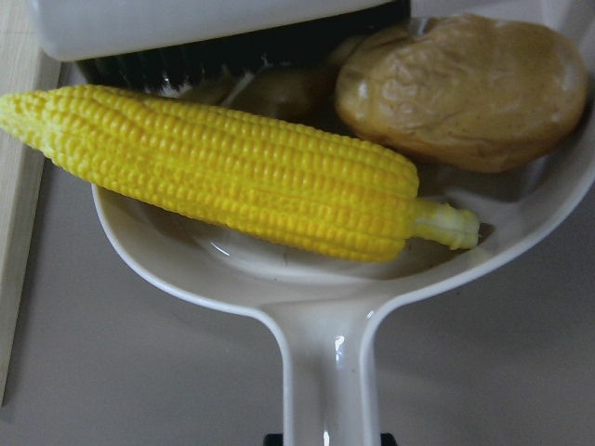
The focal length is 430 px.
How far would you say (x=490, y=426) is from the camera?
20.9 centimetres

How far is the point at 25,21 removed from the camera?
269mm

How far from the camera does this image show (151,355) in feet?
0.847

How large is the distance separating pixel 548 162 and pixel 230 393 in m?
0.199

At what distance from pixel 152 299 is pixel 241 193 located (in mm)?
120

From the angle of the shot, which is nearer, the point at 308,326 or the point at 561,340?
the point at 308,326

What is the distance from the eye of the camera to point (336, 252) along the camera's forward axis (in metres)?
0.177

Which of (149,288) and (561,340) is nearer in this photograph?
(561,340)

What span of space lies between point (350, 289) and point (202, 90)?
0.386ft

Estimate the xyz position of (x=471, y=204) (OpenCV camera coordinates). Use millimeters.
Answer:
(80, -10, 199)

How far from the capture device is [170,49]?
0.176 meters

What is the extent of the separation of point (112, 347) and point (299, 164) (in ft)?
0.586

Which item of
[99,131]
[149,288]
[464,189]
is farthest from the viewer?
[149,288]

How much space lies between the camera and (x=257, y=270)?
0.219 metres

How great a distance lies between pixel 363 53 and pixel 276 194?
6.7 centimetres

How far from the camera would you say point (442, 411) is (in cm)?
21.5

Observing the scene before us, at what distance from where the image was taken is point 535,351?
0.204 meters

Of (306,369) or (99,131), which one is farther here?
(99,131)

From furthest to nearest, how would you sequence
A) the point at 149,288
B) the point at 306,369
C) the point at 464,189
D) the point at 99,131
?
the point at 149,288, the point at 464,189, the point at 99,131, the point at 306,369

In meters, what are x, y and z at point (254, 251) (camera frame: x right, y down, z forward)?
(-0.022, 0.013, 0.219)

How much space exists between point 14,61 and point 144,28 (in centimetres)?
17.9

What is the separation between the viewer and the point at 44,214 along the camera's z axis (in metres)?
0.280

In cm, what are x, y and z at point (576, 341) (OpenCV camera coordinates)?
(12.9, 5.4, 20.0)
